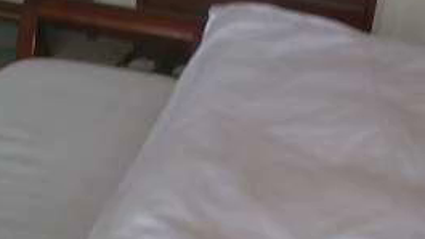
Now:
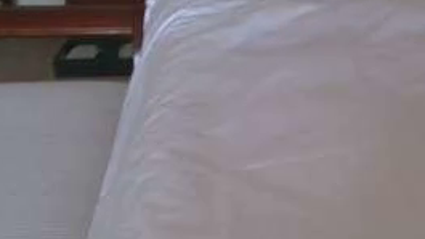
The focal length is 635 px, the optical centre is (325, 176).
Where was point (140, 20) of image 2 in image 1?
[201, 29]
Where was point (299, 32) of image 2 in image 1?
[333, 55]
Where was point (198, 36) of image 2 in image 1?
[247, 43]
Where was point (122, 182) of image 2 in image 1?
[166, 126]
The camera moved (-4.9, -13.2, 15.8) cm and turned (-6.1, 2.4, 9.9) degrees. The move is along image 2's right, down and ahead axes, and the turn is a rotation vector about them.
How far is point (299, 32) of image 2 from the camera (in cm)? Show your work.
Match in image 1: (333, 55)
Lens distortion: small
Without the rotation = (333, 55) rotated by (6.1, -2.4, -9.9) degrees = (279, -14)
Disparity in y = -14 − 32 = -46 px
Pixels from centre = -14 − 176 = -190 px
Depth = (focal length × move down − pixels from centre × move ahead) / disparity = (635 × (-13.2) − (-190) × 15.8) / (-46) = (-8382 − (-3002)) / (-46) = -5380 / (-46) = 117.0 cm
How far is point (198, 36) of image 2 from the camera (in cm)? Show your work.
Match in image 1: (247, 43)
Lens distortion: small
Without the rotation = (247, 43) rotated by (6.1, -2.4, -9.9) degrees = (189, -12)
Disparity in y = -12 − 36 = -48 px
Pixels from centre = -12 − 176 = -188 px
Depth = (focal length × move down − pixels from centre × move ahead) / disparity = (635 × (-13.2) − (-188) × 15.8) / (-48) = (-8382 − (-2970.4)) / (-48) = -5411.6 / (-48) = 112.7 cm
